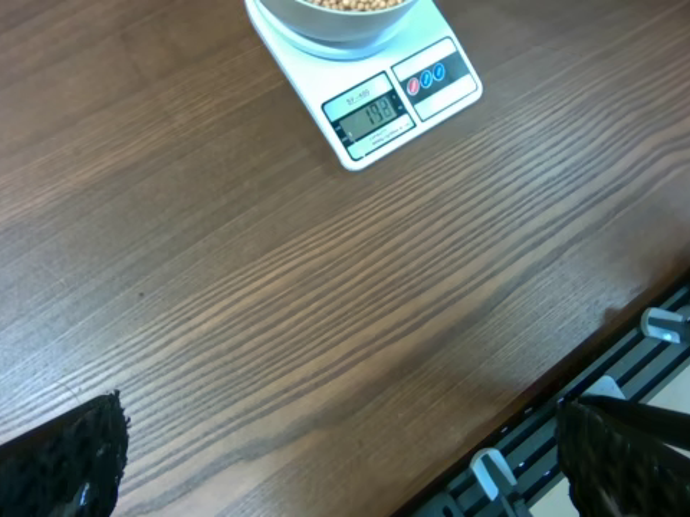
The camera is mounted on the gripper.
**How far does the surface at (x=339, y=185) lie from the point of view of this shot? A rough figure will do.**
400 millimeters.

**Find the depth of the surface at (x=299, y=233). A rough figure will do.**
389 millimeters.

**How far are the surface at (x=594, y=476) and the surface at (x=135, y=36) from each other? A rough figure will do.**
438 millimeters.

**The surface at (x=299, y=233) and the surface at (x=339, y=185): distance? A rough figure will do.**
54 millimeters.

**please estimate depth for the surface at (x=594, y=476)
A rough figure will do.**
86 millimeters.

